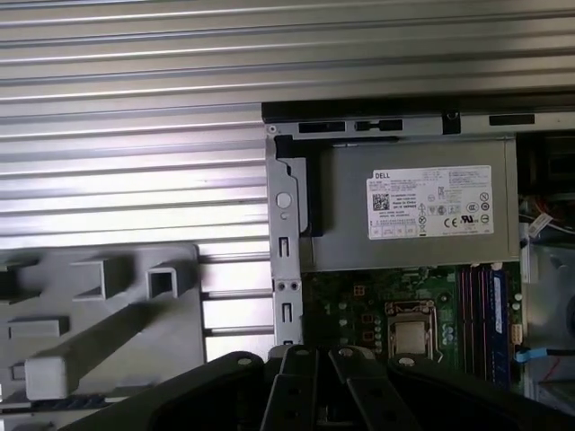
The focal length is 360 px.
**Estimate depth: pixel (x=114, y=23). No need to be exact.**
37 cm

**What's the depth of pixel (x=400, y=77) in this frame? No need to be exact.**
37 cm

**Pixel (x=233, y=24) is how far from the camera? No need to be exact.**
37 cm

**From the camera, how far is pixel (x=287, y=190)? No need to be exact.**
20 cm

